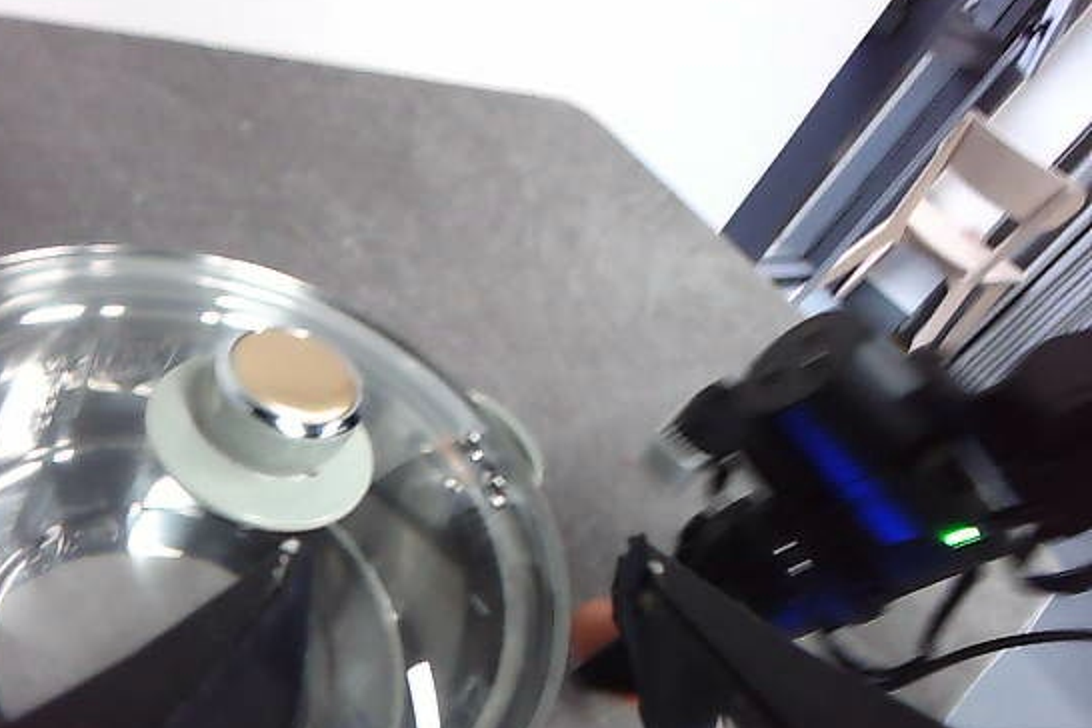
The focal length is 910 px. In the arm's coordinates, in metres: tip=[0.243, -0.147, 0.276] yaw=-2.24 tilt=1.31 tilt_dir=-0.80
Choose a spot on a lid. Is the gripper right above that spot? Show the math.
Lid: pixel (15, 531)
Where the gripper would land: below the image
Error right in the image ≈ -0.090 m
Error up in the image ≈ 0.146 m
Image right, in the arm's axes = (cos(yaw), sin(yaw)) = (cos(-2.24), sin(-2.24)) = (-0.620, -0.784)
Image up, in the arm's axes = (-sin(yaw), cos(yaw)) = (0.784, -0.620)
Move = error right × image right + error up × image up = -0.090 × (-0.620, -0.784) + 0.146 × (0.784, -0.620) = (0.170, -0.020) m
New position = tip + move = (0.243, -0.147) + (0.170, -0.020) = (0.413, -0.167) m
Distance to move = √(0.170² + (-0.020)²) = 0.171 m
Lined up (within 0.02 m)? 0.171 ≥ 0.02, so no
